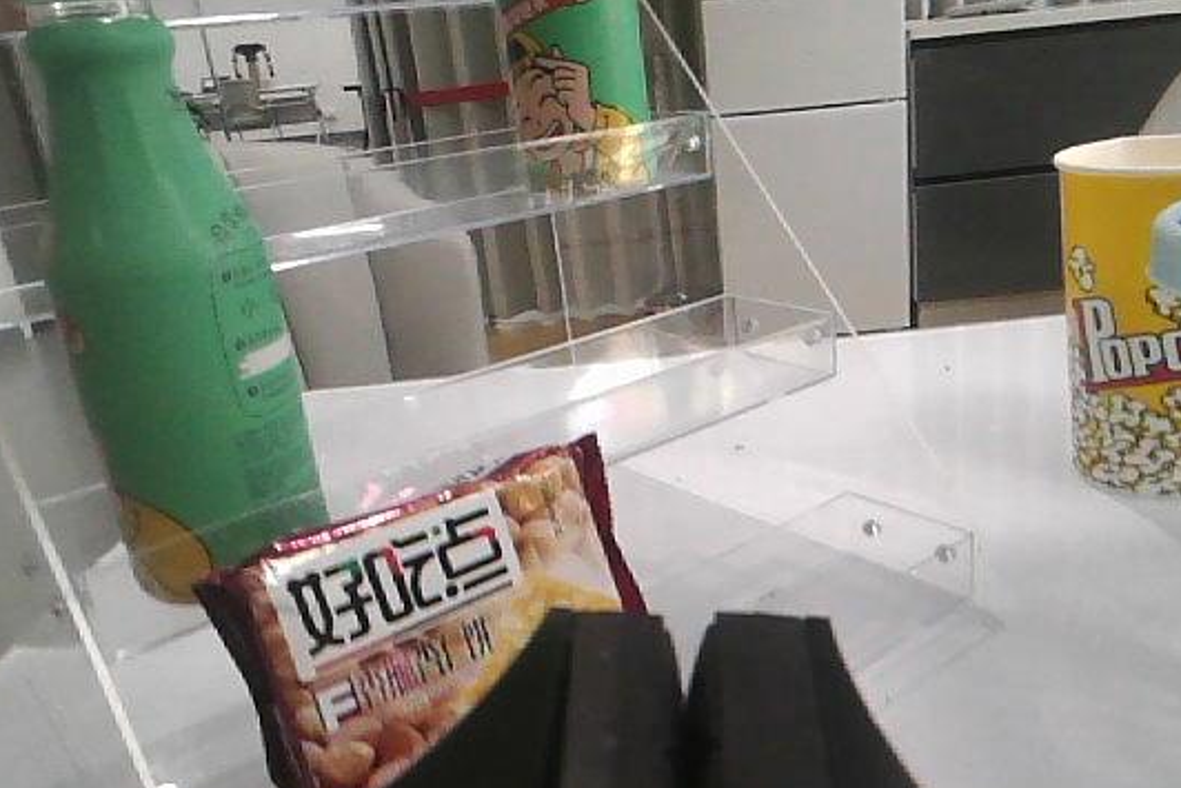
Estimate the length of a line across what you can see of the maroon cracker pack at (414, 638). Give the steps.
True size ≈ 13.2 cm
Endpoints: (256, 701), (621, 556)
Size in pixels = √((621 − 256)² + (701 − 556)²) = 393 px
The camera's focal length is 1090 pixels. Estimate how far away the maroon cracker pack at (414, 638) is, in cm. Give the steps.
Distance from the camera = focal length × true size ÷ size in pixels = 1090 × 13.2 ÷ 393 = 36.6 cm
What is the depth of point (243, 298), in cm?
34.4
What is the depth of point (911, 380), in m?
0.82
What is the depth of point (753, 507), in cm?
64.2
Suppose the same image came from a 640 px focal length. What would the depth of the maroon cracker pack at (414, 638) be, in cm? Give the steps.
Distance from the camera = focal length × true size ÷ size in pixels = 640 × 13.2 ÷ 393 = 21.5 cm
